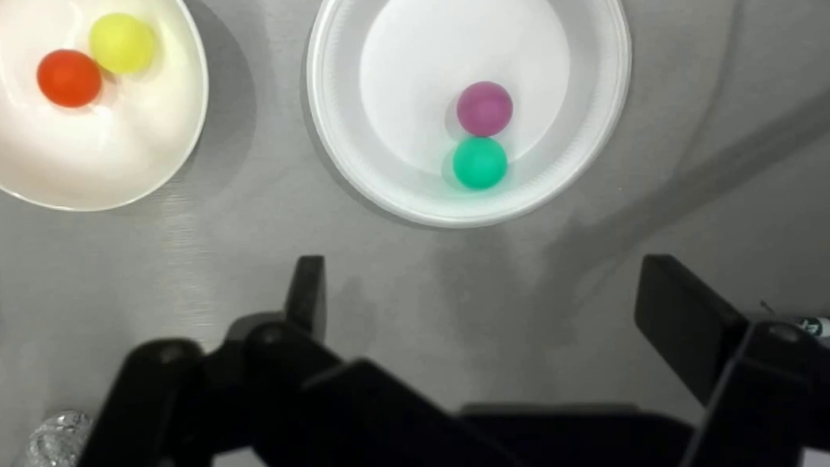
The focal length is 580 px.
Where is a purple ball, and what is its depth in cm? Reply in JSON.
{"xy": [481, 106], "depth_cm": 40.1}
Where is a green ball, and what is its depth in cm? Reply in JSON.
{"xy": [478, 158], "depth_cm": 41.7}
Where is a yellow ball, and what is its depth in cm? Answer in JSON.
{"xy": [123, 41], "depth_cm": 38.3}
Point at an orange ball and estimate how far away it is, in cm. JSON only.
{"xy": [70, 81], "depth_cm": 39.1}
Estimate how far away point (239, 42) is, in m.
0.422
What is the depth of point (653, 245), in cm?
47.9
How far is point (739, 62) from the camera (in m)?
0.429
